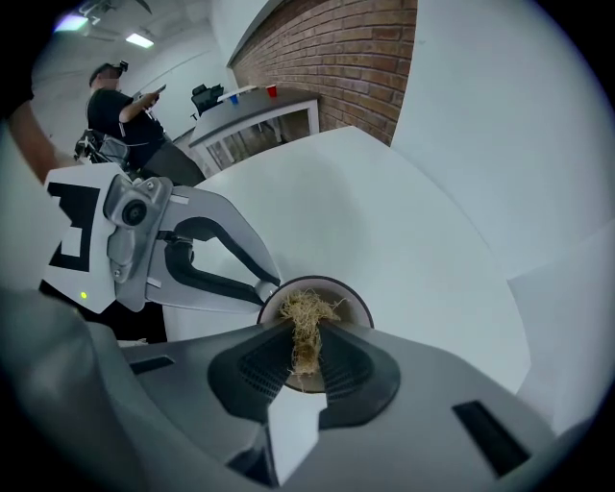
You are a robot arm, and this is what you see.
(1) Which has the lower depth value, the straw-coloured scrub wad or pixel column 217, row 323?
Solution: I'd say the straw-coloured scrub wad.
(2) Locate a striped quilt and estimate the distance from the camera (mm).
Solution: I can't see the striped quilt here.
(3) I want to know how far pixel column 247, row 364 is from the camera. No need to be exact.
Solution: 53 mm, roughly.
